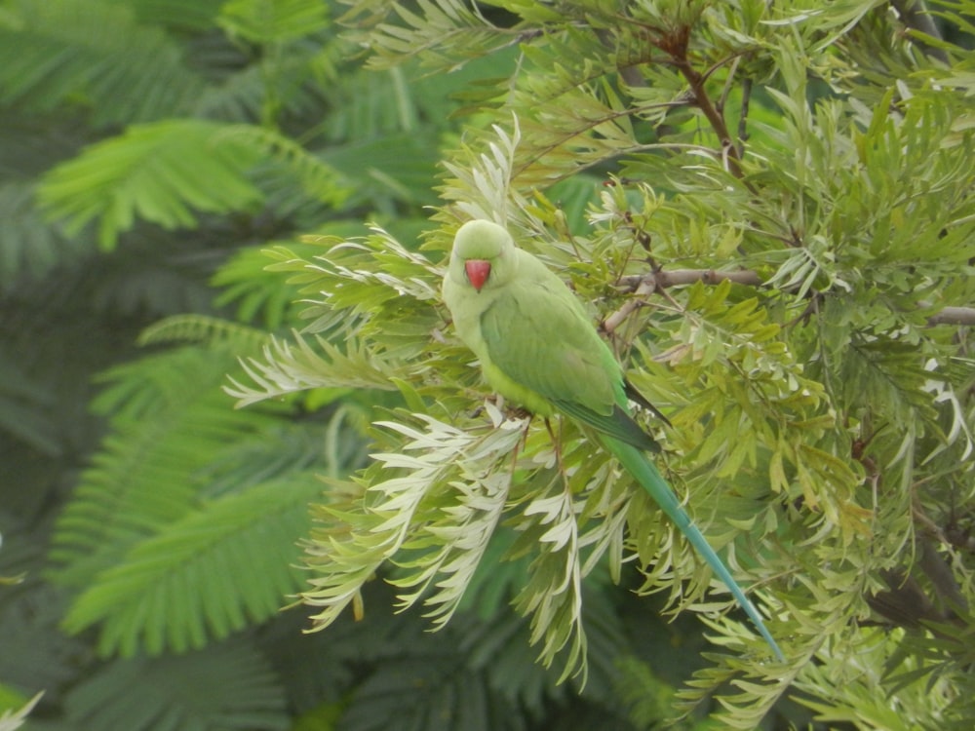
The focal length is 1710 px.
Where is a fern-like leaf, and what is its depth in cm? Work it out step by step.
Pixel: (202, 572)
Opposite edges: (69, 631), (321, 486)
Size in the image = sqrt((321 - 69)^2 + (631 - 486)^2) = 291 px
Actual size: about 25.0 cm
Distance from the camera = focal length * actual size / size in the image = 1710 * 25.0 / 291 = 146.9 cm
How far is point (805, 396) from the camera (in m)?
0.762
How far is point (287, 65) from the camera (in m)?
1.890
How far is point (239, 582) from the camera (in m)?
1.468
